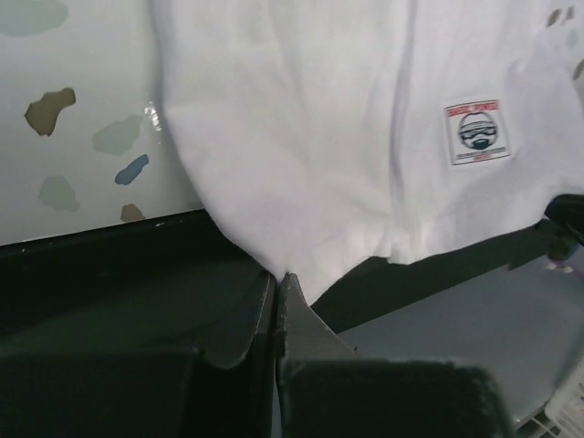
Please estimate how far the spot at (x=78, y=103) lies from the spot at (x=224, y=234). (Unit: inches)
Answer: 2.9 in
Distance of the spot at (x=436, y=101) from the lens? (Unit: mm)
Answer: 196 mm
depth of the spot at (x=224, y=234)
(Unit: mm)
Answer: 160 mm
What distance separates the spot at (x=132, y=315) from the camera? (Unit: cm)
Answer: 16.8 cm
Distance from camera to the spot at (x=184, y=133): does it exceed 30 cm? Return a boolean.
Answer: false
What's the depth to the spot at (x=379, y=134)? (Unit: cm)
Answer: 18.9 cm
